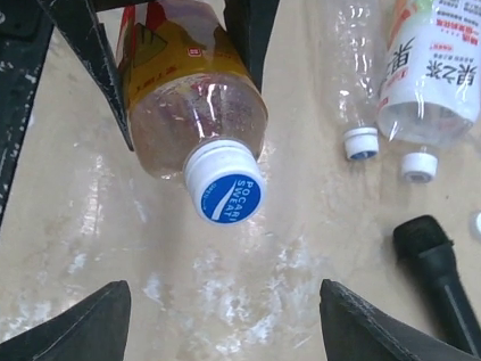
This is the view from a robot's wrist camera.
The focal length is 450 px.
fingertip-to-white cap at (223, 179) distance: 0.046 m
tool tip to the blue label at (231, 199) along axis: 0.044 m
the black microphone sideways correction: 0.168 m right
